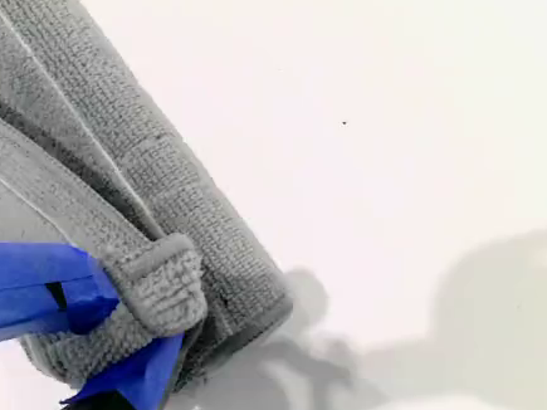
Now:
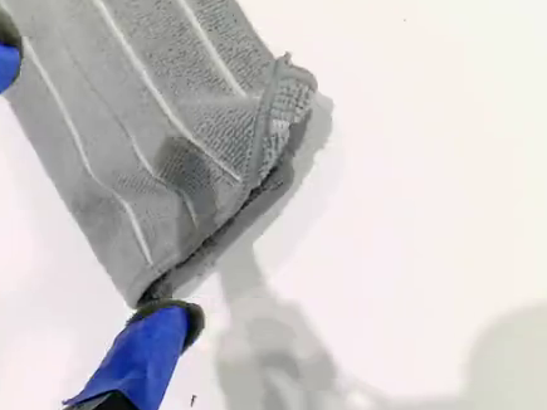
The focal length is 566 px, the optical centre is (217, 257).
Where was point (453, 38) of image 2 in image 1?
[395, 119]
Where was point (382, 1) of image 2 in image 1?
[315, 90]
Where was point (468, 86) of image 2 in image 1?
[419, 166]
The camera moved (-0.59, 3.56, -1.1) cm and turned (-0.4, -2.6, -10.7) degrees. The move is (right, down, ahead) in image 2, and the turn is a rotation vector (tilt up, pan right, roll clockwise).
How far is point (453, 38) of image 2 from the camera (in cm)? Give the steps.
Same point in image 1: (395, 119)
Lens distortion: small
Corrected for the turn = (395, 119) rotated by (0.4, 2.6, 10.7) degrees = (447, 151)
Shift in y = 151 - 38 = 113 px
Pixels from centre = 151 - 257 = -106 px
Depth = (focal length · move down - pixels from centre · move ahead) / shift = (566 · 3.56 - (-106) · (-1.1)) / 113 = (2014.96 - 116.6) / 113 = 1898.36 / 113 = 16.8 cm
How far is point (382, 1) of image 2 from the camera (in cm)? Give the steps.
Same point in image 1: (315, 90)
Lens distortion: small
Corrected for the turn = (315, 90) rotated by (0.4, 2.6, 10.7) degrees = (372, 108)
Shift in y = 108 - 1 = 107 px
Pixels from centre = 108 - 257 = -149 px
Depth = (focal length · move down - pixels from centre · move ahead) / shift = (566 · 3.56 - (-149) · (-1.1)) / 107 = (2014.96 - 163.9) / 107 = 1851.06 / 107 = 17.3 cm
